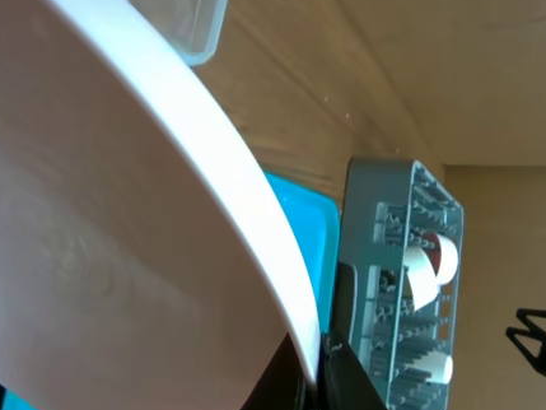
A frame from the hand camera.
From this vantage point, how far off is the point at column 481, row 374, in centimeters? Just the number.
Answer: 106.0
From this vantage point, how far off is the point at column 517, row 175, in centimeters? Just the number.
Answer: 112.6
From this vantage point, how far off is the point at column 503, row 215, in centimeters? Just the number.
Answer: 112.2
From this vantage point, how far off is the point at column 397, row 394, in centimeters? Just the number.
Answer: 80.7
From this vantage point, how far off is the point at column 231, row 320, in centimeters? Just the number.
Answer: 11.2
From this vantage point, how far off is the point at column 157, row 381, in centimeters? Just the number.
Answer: 14.3
